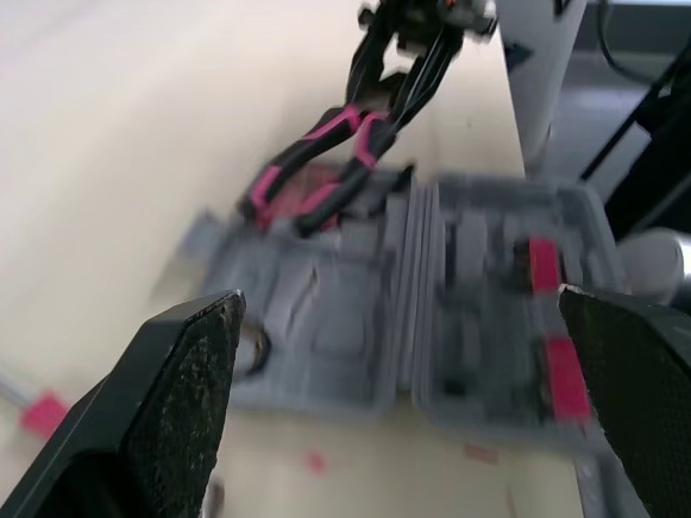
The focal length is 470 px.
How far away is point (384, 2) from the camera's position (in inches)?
11.19

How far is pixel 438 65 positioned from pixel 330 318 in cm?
16.6

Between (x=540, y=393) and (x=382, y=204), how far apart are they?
0.163 meters

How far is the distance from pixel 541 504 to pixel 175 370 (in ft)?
0.669

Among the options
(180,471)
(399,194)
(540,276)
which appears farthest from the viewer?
(399,194)

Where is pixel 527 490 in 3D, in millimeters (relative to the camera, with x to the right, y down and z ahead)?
(84, 106, 213)

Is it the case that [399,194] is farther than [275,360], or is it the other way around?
[399,194]

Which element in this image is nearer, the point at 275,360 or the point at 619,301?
the point at 619,301

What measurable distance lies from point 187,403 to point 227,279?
22.2 centimetres

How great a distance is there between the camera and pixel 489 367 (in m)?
0.244

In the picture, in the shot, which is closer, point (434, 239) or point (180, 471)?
point (180, 471)

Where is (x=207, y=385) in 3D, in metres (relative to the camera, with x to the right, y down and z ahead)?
(-0.023, 0.021, 0.081)

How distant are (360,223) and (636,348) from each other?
25.5 cm

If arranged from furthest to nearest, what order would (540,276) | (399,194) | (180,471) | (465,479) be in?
1. (399,194)
2. (540,276)
3. (465,479)
4. (180,471)

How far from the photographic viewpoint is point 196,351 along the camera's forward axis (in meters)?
0.076

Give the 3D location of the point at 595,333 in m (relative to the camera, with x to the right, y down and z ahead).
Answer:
(0.048, 0.014, 0.088)

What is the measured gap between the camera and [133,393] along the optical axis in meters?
0.062

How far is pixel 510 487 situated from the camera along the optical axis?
8.42 inches

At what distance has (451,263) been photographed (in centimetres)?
28.7

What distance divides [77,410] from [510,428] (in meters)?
0.194

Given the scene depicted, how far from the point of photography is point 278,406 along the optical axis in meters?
0.239

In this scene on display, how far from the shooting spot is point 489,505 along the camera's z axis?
0.209 metres

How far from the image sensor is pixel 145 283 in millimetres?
304
